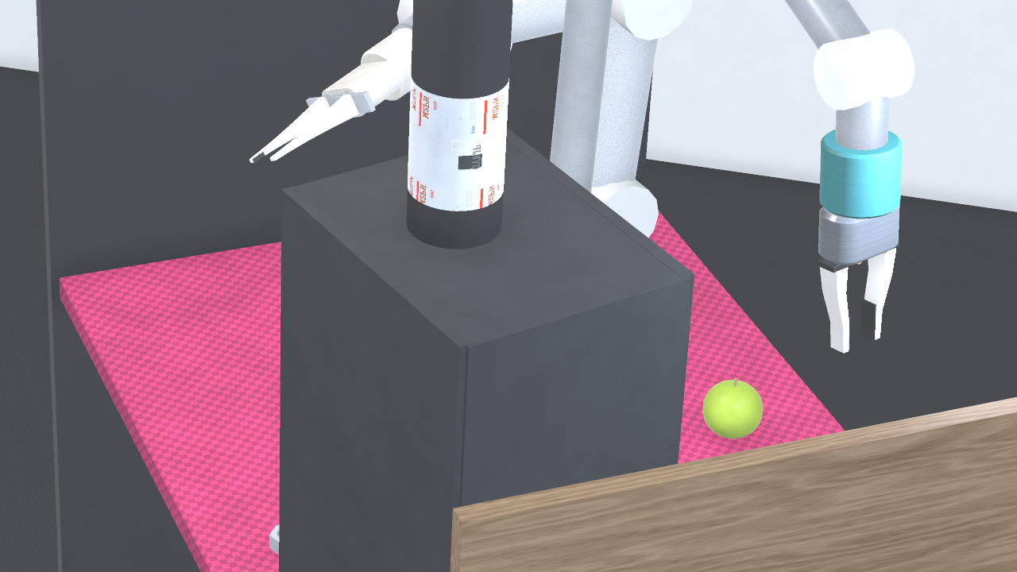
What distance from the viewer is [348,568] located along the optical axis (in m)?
3.010

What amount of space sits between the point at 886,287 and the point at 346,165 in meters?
0.999

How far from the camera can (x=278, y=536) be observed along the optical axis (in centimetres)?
325.2

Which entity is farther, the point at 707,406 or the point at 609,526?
the point at 707,406

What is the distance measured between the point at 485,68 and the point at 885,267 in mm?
456

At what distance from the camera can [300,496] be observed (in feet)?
10.042

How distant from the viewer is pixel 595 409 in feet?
9.279

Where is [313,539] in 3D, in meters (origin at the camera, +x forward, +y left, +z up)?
(3.061, 0.191, -0.248)

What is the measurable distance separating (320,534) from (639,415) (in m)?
0.374

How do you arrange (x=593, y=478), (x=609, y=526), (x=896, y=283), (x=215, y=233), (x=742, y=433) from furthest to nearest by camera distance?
1. (x=896, y=283)
2. (x=215, y=233)
3. (x=742, y=433)
4. (x=593, y=478)
5. (x=609, y=526)

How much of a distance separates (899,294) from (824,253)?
269.4 cm

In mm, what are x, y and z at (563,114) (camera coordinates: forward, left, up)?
(3305, -58, 181)

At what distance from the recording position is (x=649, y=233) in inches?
140.51

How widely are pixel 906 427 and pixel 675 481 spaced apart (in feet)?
0.690

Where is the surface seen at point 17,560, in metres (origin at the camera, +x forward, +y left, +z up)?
(4.784, 0.752, -0.421)

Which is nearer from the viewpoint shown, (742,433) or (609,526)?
(609,526)

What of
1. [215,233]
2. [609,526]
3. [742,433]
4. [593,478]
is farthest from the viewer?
[215,233]

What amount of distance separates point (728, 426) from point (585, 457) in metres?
0.614

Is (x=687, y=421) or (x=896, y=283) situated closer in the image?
(x=687, y=421)

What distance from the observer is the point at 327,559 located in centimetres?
304.5

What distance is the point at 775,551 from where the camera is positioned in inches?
99.95

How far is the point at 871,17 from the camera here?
18.687ft

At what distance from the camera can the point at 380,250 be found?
2834 millimetres
